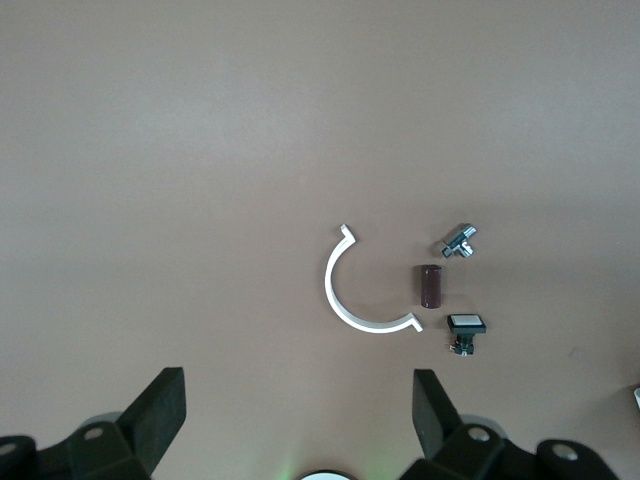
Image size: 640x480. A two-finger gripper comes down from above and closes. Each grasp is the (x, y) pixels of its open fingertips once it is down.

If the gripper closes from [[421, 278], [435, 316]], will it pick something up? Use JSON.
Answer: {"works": false, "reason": "finger_hits_object"}

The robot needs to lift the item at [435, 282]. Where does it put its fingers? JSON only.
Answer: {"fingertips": [[413, 284], [444, 284]]}

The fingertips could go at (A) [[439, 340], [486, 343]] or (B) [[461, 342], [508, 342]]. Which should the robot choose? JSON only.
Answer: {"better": "A", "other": "finger_hits_object"}

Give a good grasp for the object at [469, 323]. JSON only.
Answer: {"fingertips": [[446, 351], [485, 315]]}

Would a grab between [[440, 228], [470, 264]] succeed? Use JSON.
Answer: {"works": true}

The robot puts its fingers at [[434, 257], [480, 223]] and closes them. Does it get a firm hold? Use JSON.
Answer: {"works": true}

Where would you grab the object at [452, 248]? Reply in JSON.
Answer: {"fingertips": [[447, 229], [471, 258]]}

